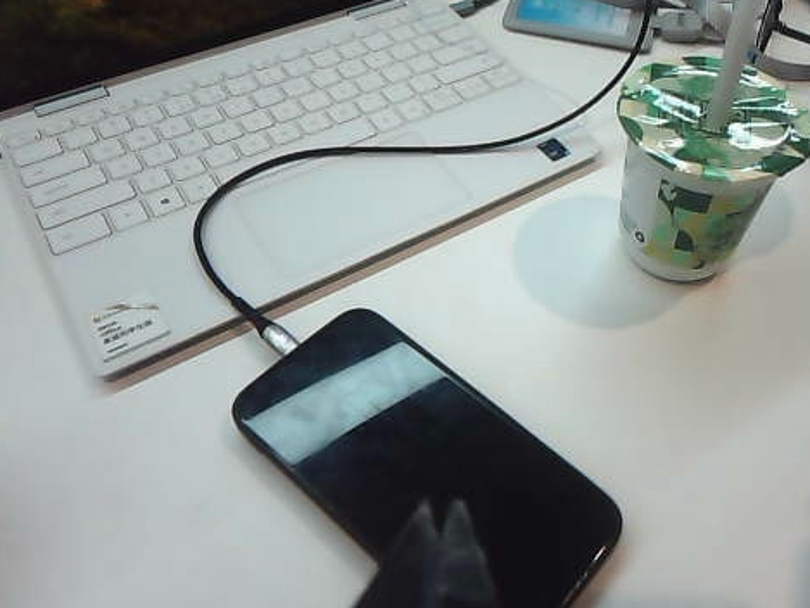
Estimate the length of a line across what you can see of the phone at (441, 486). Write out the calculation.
Physical span ≈ 16.1 cm
Endpoints: (282, 360), (577, 594)
Span in the image = √((577 - 282)² + (594 - 360)²) = 377 px
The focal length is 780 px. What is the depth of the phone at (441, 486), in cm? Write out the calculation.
Depth = focal length · physical span / span in the image = 780 · 16.1 / 377 = 33.3 cm
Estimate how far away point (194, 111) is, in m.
0.474
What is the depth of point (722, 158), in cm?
34.7
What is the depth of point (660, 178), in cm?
36.0
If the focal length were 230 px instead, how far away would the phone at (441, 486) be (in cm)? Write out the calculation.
Depth = focal length · physical span / span in the image = 230 · 16.1 / 377 = 9.8 cm
